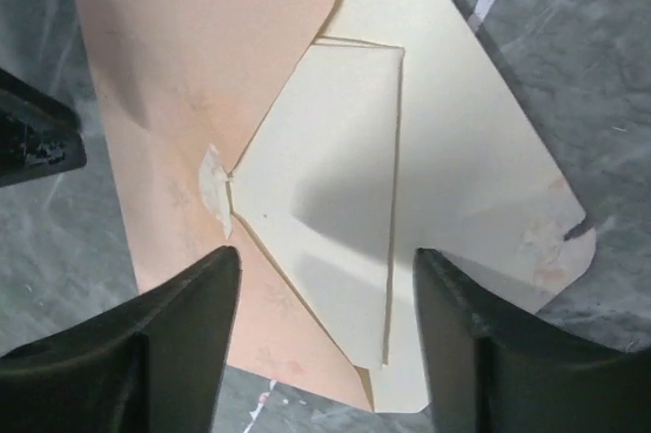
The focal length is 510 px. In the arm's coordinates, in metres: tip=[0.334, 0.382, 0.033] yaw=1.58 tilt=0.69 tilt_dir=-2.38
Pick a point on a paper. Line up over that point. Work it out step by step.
Paper: pixel (232, 20)
Where the gripper would land: (355, 234)
Gap right in the picture ≈ -0.040 m
Gap up in the picture ≈ 0.064 m
Picture right, in the arm's axes = (cos(yaw), sin(yaw)) = (cos(1.58), sin(1.58)) = (-0.009, 1.000)
Picture up, in the arm's axes = (-sin(yaw), cos(yaw)) = (-1.000, -0.009)
Move = gap right * picture right + gap up * picture up = -0.040 * (-0.009, 1.000) + 0.064 * (-1.000, -0.009) = (-0.064, -0.041) m
Target = tip + move = (0.334, 0.382) + (-0.064, -0.041) = (0.270, 0.341) m
Length of the move = sqrt((-0.064)^2 + (-0.041)^2) = 0.076 m
Lined up before the move (within 0.02 m)? 0.076 >= 0.02, so no
